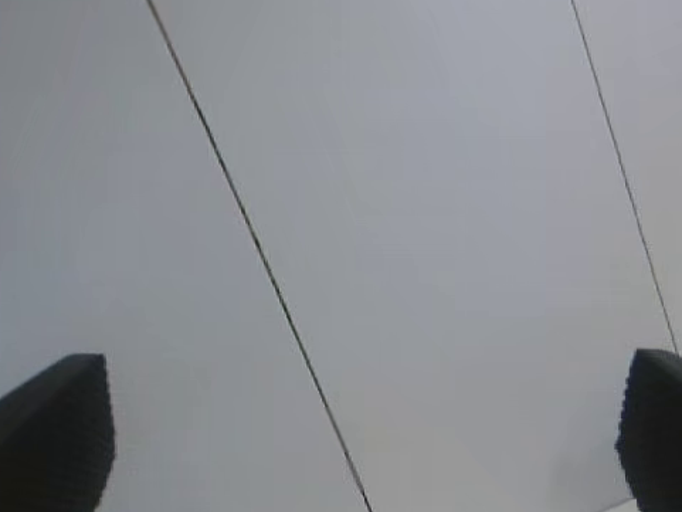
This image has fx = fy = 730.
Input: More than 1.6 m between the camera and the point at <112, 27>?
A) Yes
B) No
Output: B) No
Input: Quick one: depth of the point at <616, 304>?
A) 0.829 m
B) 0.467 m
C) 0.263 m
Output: A) 0.829 m
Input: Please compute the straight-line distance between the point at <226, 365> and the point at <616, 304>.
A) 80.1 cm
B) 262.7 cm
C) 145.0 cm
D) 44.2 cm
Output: D) 44.2 cm
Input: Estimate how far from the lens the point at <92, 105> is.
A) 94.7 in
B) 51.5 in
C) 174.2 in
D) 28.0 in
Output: D) 28.0 in
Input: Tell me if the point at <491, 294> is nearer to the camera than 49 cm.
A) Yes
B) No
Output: B) No
